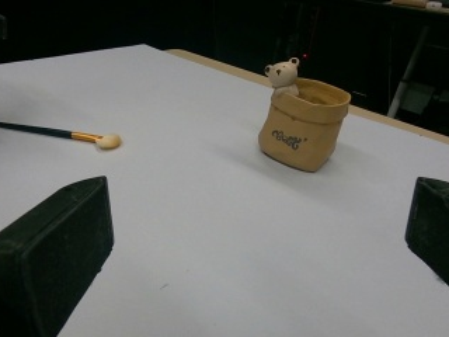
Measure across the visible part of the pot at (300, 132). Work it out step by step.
Real size ≈ 9.8 cm
Edge pixels: (281, 162), (310, 80)
Apparent size = √((310 − 281)² + (162 − 80)²) = 87 px
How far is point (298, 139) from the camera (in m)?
0.305
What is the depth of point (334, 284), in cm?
21.3
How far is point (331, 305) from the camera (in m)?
0.199
